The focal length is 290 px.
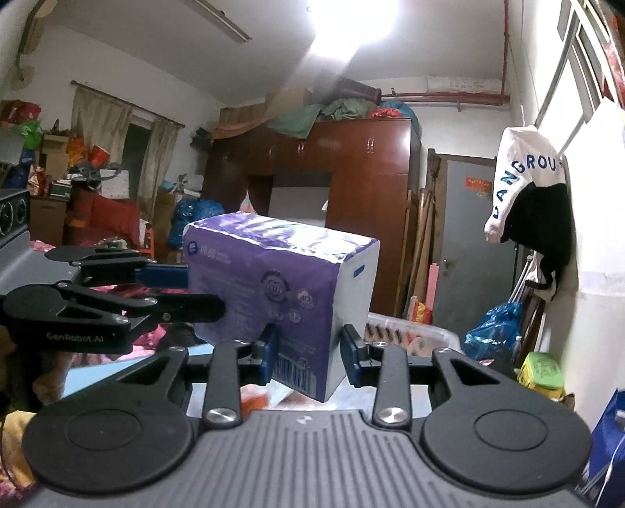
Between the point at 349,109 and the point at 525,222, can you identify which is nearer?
the point at 525,222

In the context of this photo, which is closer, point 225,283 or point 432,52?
point 225,283

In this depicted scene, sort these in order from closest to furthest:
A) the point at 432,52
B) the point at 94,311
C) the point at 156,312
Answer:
1. the point at 94,311
2. the point at 156,312
3. the point at 432,52

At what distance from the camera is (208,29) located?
2.346 meters

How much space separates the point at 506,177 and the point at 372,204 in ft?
5.155

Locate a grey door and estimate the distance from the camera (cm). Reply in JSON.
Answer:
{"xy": [469, 242], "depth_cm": 239.0}

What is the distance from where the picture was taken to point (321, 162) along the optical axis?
282.5 cm

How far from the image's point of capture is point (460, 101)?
2.504 meters

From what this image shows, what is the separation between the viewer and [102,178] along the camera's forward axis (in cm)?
241.8

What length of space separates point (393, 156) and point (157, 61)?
3.339 metres

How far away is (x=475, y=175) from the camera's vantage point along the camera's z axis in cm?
235.3

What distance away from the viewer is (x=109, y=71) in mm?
2428

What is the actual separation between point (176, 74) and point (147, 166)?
1435mm

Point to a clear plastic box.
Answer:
(406, 332)

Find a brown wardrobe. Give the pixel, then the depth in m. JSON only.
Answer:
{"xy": [340, 188], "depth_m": 2.713}

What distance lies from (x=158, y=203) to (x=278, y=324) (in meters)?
3.943

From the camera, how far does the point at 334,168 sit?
2.751 metres

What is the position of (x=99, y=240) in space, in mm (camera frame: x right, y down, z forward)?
(-2141, -204, 2408)

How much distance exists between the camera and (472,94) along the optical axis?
94.50 inches

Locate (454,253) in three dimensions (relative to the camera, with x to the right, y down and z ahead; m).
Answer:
(1.345, -0.066, 2.455)
